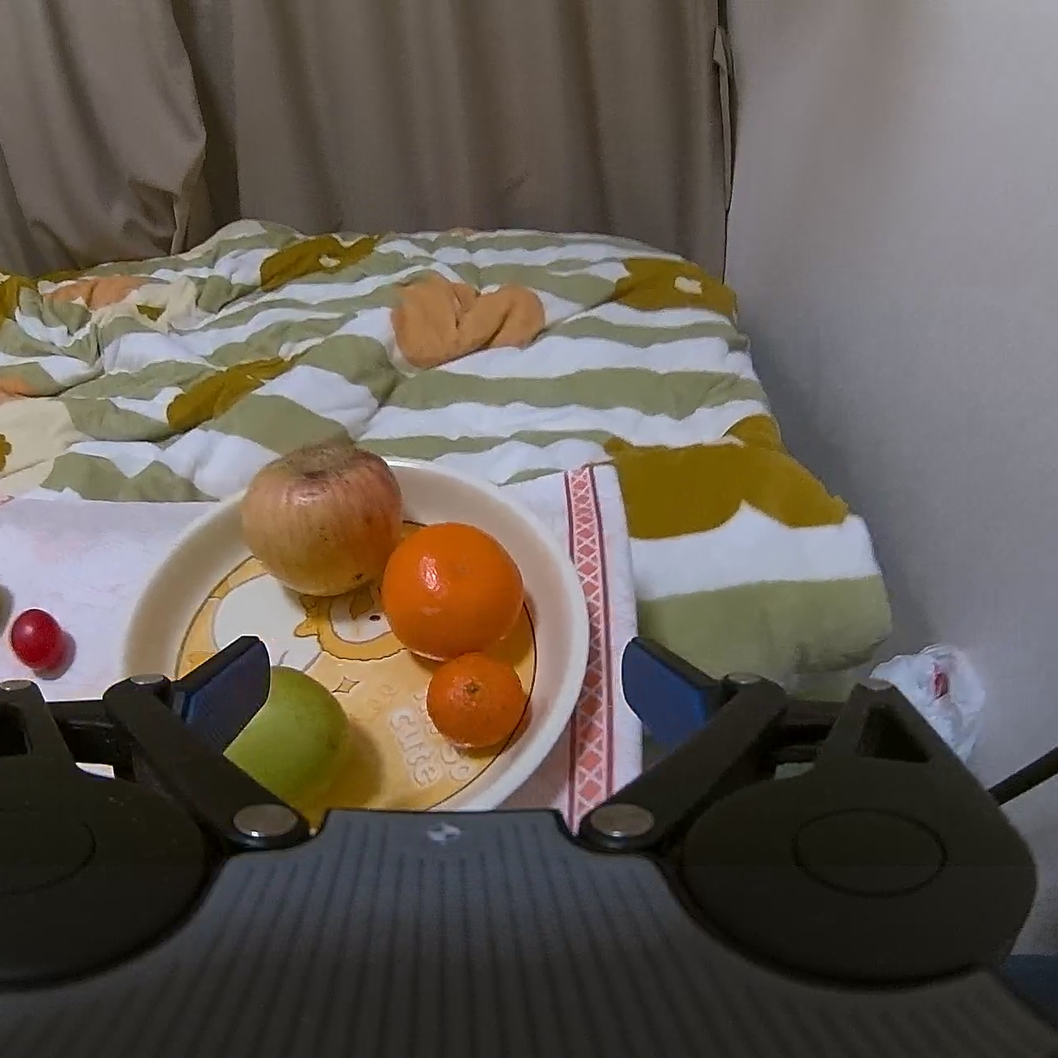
Query: Reading the image from its top edge downward, does the small mandarin @ (477, 700) come after the large apple @ (320, 522)?
Result: yes
Query: Turning the image 90 degrees clockwise, in which half would the large apple @ (320, 522) land, bottom or top?
Result: top
Query: If the left half of the photo were blacked out, could you still see the part of the white bag @ (937, 692)?
Result: yes
Query: A card covers exactly one half of the image, right or left. Which half must it be if the green apple @ (291, 733) is showing?
Result: right
